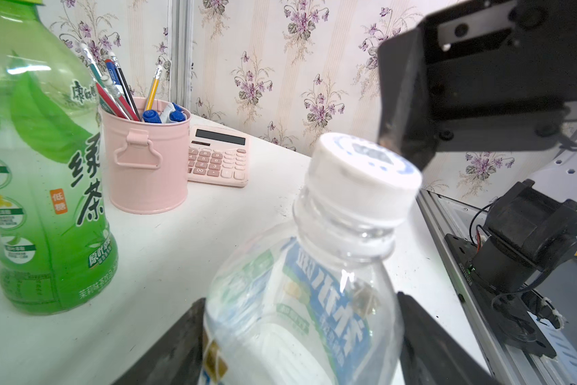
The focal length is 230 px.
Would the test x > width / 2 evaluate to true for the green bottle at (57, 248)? no
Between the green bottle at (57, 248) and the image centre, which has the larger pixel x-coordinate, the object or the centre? the centre
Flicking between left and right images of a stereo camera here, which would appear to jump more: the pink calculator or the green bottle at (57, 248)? the green bottle
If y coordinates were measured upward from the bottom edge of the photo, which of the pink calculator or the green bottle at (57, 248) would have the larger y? the pink calculator
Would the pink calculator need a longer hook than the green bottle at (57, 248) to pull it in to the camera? yes
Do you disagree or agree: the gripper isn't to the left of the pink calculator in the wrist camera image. agree
